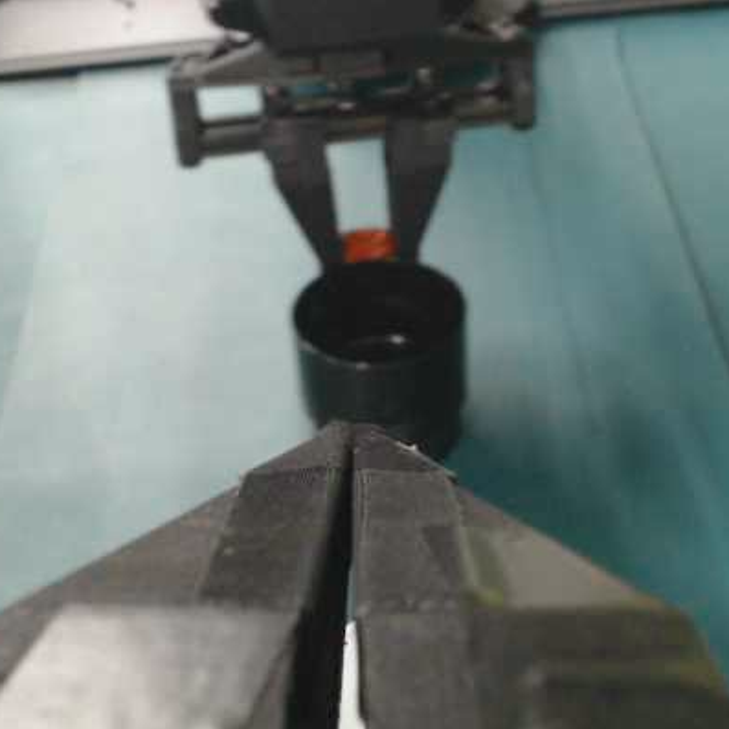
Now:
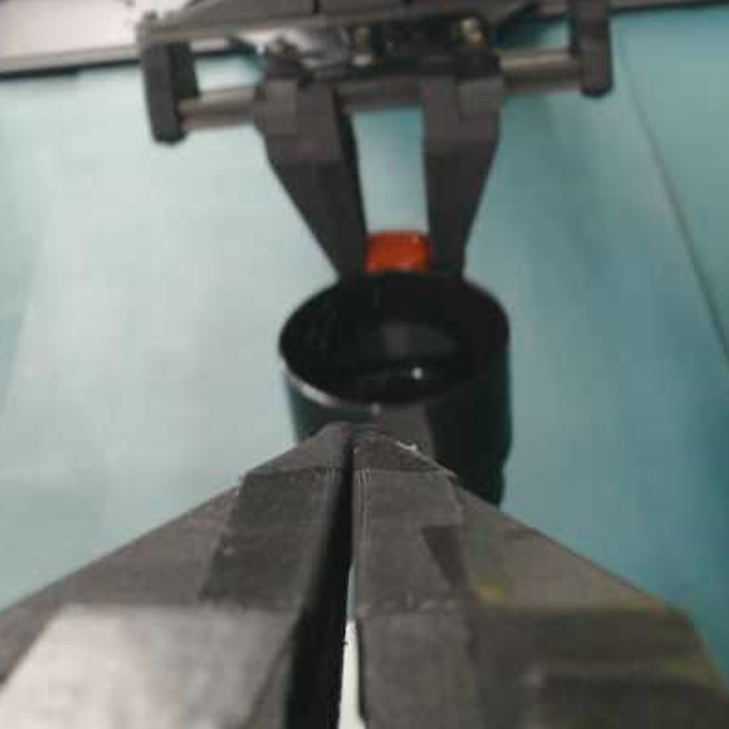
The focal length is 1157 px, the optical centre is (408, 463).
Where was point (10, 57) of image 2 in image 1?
[10, 59]
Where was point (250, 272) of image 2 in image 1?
[249, 273]
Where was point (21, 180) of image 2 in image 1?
[20, 181]
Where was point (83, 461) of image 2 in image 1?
[82, 461]
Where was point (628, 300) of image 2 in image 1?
[627, 301]
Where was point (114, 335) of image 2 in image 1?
[114, 335]
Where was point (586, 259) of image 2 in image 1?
[585, 260]
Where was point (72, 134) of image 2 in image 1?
[72, 135]
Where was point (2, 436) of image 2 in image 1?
[1, 436]
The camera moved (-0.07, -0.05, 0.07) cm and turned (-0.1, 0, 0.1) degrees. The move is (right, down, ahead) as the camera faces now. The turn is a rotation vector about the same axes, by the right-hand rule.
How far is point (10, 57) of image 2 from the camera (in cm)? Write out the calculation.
In image 1: (10, 59)
Lens distortion: small
With the camera's turn undone = (10, 59) rotated by (0.1, 0, -0.1) degrees = (9, 57)
Shift in x = 9 - 10 = -1 px, too small to triangulate
Depth ~ 80.5 cm
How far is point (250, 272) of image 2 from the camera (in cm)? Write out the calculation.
In image 1: (249, 273)
Lens distortion: small
With the camera's turn undone = (249, 273) rotated by (0.1, 0, -0.1) degrees = (249, 271)
Shift in x = 249 - 250 = -1 px, too small to triangulate
Depth ~ 60.2 cm
